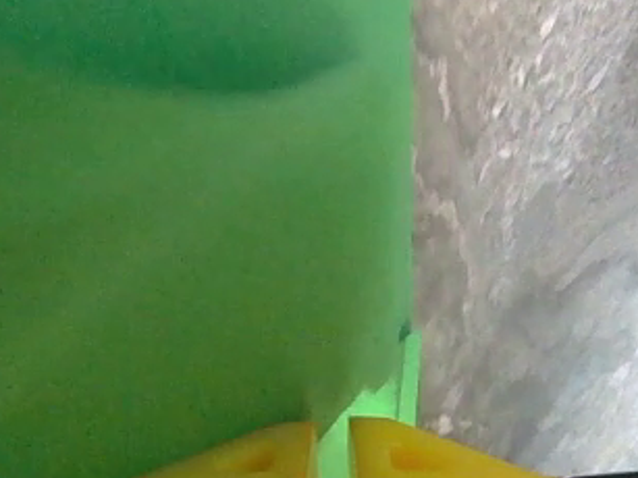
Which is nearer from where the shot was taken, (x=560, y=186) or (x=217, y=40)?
(x=217, y=40)

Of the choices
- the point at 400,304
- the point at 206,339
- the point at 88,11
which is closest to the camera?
the point at 88,11

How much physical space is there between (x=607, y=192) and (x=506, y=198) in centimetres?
4.1

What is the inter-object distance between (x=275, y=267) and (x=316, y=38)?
0.073ft

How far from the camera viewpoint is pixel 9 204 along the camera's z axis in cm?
5.5

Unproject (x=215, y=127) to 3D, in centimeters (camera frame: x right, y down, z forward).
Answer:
(-0.8, -0.9, 6.6)

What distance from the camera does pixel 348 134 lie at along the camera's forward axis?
0.263 ft

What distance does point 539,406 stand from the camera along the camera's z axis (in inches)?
6.41

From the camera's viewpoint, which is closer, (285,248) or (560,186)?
(285,248)

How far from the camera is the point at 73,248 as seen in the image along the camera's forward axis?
0.061 meters

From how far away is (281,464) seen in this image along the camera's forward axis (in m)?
0.080

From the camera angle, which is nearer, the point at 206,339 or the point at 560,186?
the point at 206,339

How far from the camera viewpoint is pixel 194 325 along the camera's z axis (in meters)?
0.074

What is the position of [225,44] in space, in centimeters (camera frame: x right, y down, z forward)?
(-0.8, -1.6, 6.4)

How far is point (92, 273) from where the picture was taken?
0.063m

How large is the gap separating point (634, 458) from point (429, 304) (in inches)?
6.79

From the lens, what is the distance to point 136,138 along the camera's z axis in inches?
2.39

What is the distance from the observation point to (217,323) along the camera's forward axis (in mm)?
76

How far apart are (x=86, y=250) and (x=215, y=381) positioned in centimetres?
2.3

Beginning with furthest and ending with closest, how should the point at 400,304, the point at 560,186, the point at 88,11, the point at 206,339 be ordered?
the point at 560,186 → the point at 400,304 → the point at 206,339 → the point at 88,11

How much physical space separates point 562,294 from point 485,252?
3.8cm

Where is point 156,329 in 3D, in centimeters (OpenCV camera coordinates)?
(-1.4, 0.8, 7.1)
